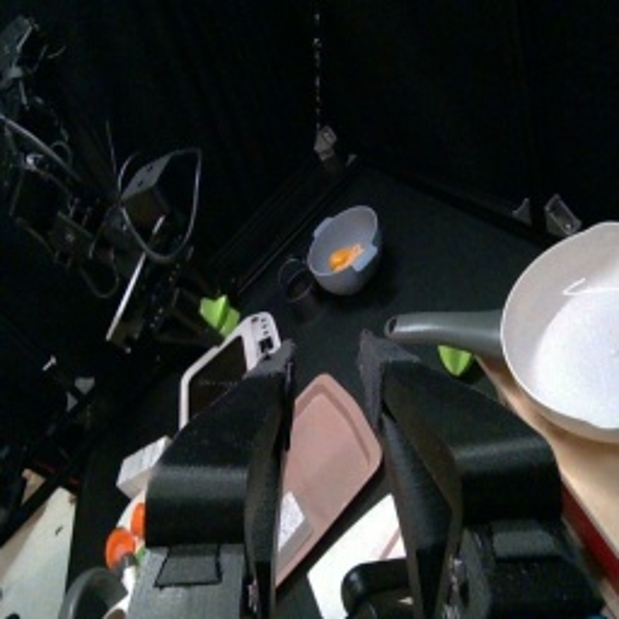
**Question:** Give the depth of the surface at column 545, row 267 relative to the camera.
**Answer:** Depth: 0.258 metres.

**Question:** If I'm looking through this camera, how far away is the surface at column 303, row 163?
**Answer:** Somewhere near 0.910 metres.

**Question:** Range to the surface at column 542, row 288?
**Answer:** Roughly 0.257 metres from the viewpoint.

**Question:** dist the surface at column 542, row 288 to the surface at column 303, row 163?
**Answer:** About 0.721 metres apart.

